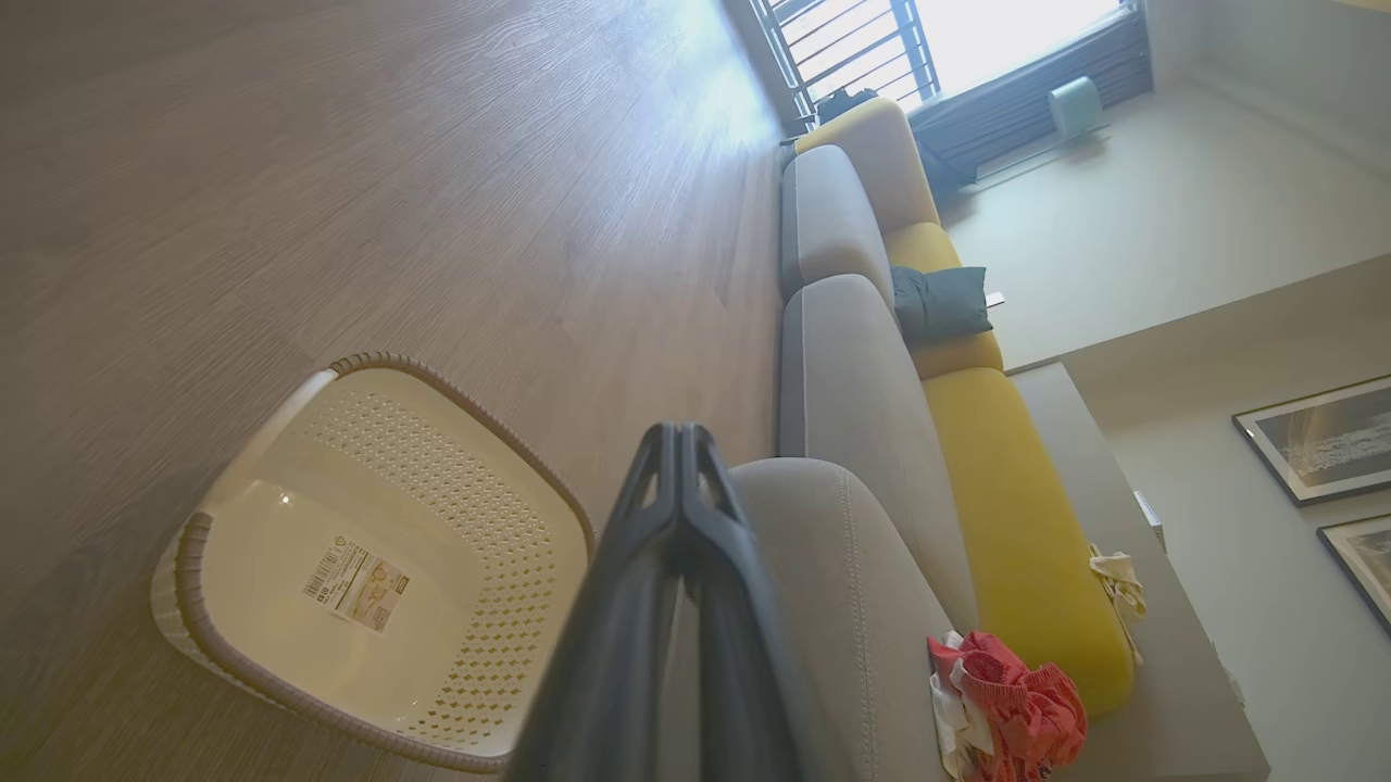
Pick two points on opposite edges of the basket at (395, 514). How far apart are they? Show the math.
Physical span ≈ 23.5 cm
Edges: (308, 718), (451, 385)
Apparent span = sqrt((451 - 308)^2 + (718 - 385)^2) = 362 px
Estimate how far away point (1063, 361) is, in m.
2.08
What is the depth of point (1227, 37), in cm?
243.6
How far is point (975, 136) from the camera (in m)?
3.13
